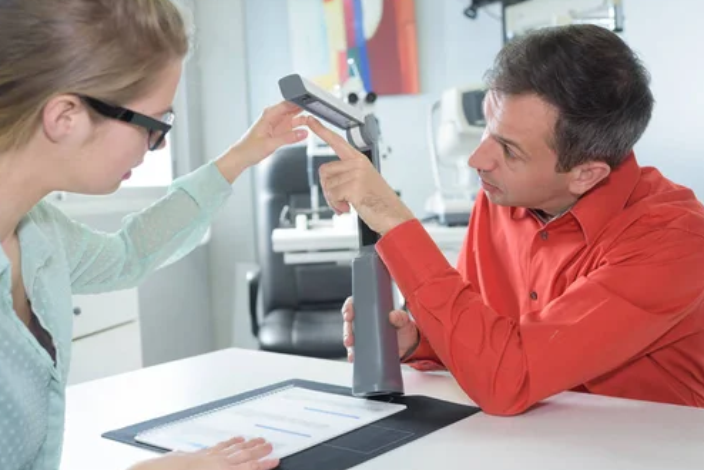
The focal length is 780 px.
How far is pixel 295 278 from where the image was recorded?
309 centimetres

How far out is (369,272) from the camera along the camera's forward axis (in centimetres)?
115

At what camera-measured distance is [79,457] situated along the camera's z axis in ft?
3.19

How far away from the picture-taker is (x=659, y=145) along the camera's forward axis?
3.12m

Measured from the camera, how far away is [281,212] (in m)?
3.08

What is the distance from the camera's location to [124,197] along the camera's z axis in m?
3.38

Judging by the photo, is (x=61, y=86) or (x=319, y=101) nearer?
(x=61, y=86)

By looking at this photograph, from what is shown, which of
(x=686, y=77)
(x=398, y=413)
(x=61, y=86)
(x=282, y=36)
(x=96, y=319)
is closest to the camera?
(x=61, y=86)

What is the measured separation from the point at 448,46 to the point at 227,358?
2432 mm

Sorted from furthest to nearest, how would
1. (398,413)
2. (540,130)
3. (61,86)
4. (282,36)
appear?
(282,36)
(540,130)
(398,413)
(61,86)

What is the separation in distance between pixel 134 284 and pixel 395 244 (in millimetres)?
467

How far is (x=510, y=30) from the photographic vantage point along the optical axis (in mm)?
2587

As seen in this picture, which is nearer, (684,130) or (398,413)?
(398,413)

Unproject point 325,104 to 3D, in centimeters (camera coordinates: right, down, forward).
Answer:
(-4, -18, 109)

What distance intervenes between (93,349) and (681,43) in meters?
2.43

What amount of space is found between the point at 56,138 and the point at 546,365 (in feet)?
2.26

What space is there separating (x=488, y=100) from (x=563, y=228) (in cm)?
26

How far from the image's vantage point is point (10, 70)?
81 centimetres

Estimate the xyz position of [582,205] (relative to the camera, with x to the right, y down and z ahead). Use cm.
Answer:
(37, -5, 127)

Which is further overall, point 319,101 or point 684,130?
point 684,130

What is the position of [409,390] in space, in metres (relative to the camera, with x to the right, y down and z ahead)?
(0.09, 0.24, 1.20)

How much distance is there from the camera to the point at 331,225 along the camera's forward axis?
2.85 metres

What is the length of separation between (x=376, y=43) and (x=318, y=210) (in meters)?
1.09
